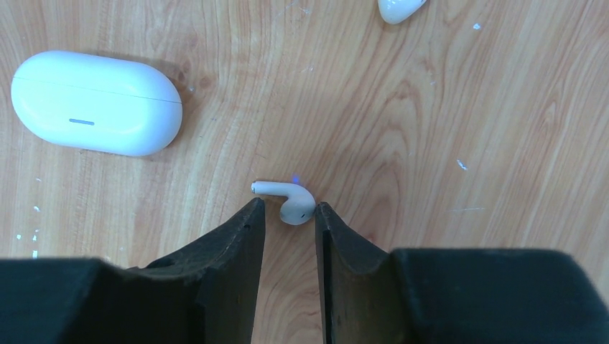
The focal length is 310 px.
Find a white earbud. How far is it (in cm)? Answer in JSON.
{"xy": [296, 211], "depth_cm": 15.1}
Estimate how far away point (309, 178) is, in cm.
15.1
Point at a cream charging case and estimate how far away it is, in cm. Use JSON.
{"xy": [95, 103], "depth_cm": 12.2}
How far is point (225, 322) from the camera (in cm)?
7.6
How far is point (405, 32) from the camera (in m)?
0.14
